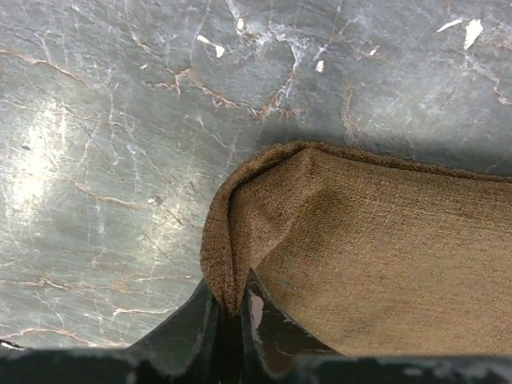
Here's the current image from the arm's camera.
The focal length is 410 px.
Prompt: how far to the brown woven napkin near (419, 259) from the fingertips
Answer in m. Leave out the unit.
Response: 0.08

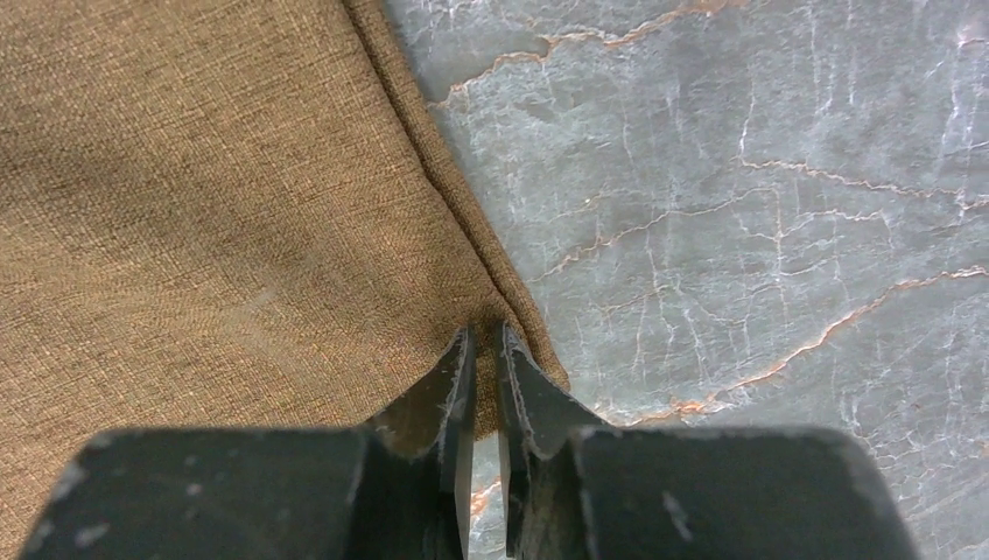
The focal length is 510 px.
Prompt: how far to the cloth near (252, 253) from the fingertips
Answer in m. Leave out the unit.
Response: 0.07

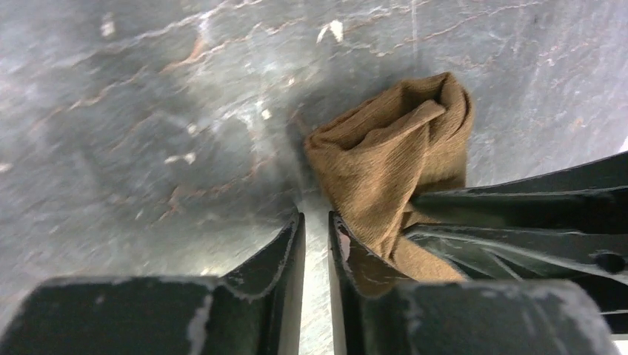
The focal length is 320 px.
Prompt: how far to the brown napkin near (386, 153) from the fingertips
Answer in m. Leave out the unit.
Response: 0.05

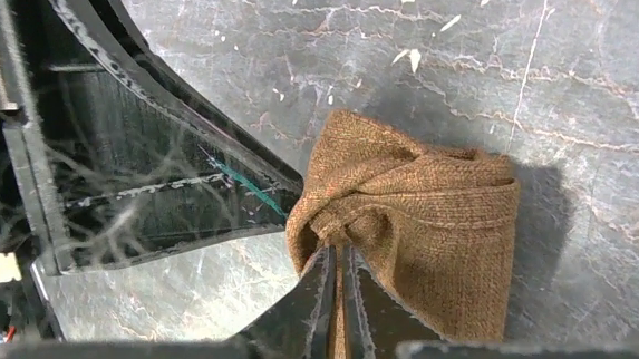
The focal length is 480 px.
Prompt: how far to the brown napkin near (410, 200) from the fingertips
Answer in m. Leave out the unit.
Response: 0.03

